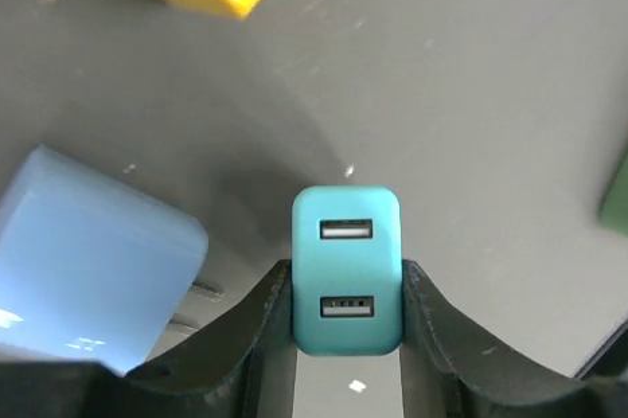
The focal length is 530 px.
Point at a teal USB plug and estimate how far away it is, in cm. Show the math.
Pixel: (347, 269)
Endpoints: (347, 187), (347, 355)
Size in pixels = 355 − 187 = 168 px
True size ≈ 4.2 cm
Depth = focal length × true size / size in pixels = 530 × 4.2 / 168 = 13.2 cm
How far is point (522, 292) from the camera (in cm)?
23.9
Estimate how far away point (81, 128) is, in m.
0.129
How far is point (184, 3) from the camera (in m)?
0.109
